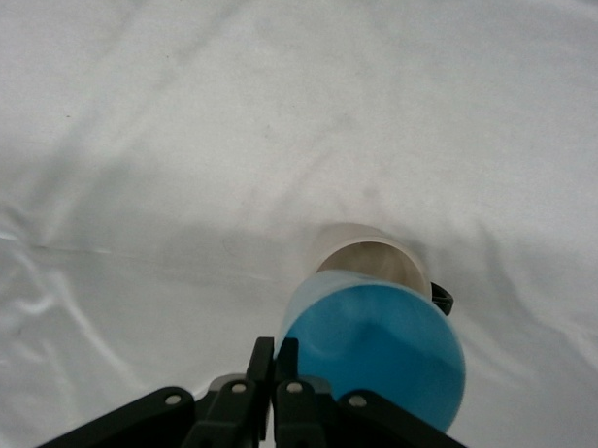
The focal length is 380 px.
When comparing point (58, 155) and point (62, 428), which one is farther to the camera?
point (62, 428)

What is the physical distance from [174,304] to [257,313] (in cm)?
8.0

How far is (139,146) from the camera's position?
335mm

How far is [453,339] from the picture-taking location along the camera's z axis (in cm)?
17.3

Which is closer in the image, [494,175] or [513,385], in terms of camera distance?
[494,175]

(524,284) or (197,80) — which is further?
(524,284)

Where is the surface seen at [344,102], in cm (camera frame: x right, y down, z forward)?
(4.0, -10.7, 33.2)

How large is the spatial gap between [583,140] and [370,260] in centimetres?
22.2

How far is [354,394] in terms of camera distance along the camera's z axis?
0.112 meters

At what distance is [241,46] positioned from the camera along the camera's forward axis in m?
0.323

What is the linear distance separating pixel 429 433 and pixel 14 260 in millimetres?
392

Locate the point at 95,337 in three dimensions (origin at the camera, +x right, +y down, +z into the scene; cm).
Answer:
(-19.7, 11.0, 36.1)

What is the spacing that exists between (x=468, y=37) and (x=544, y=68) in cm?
7.3

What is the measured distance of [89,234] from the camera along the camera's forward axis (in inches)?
13.61

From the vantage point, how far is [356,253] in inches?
13.63

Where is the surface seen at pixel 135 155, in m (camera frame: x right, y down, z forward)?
(-0.146, -0.061, 0.336)

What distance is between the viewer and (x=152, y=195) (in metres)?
0.341

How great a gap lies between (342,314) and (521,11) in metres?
0.303

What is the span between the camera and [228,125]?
33.3cm

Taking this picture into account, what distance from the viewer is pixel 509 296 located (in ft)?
1.185

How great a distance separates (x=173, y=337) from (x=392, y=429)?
30.9cm
